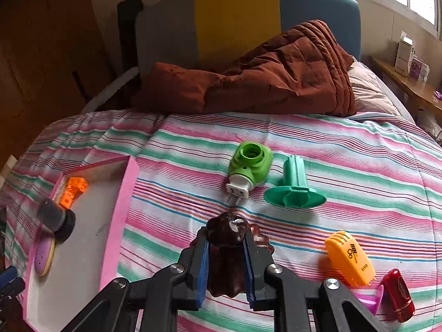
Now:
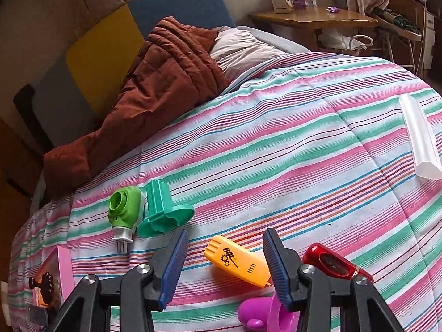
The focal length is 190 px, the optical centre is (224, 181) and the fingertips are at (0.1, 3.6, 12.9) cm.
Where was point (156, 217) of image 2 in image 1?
[298, 189]
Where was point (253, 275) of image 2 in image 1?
[363, 273]
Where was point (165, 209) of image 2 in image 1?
[307, 187]
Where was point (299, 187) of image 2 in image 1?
[392, 226]
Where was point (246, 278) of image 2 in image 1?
[359, 274]
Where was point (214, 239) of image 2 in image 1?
[344, 233]
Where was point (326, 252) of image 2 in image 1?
[401, 279]
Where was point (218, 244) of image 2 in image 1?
[347, 238]
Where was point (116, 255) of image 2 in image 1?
[215, 202]
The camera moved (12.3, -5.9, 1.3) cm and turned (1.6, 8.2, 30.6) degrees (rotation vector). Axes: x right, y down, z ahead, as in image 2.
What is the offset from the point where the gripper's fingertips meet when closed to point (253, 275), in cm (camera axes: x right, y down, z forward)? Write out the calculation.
In image 1: (363, 273)
Lens distortion: too large to triangulate
Depth by eye ~ 14.0 cm
Right of the camera ~ 2.3 cm
Down from the camera ~ 7.6 cm
Offset = (right, down, depth) - fingertips = (2.3, 7.6, 14.0) - (0.1, 3.6, 12.9) = (2.2, 4.0, 1.1) cm
Would closing now pinch that exact spot? no
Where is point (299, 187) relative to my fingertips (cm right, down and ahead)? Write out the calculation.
In image 1: (392, 226)
Lens distortion: too large to triangulate
Depth by eye ~ 19.7 cm
Right of the camera ~ 8.1 cm
Down from the camera ~ 0.7 cm
Offset = (right, down, depth) - fingertips = (8.1, 0.7, 19.7) - (0.1, 3.6, 12.9) = (8.0, -2.9, 6.8) cm
Would closing now pinch that exact spot? no
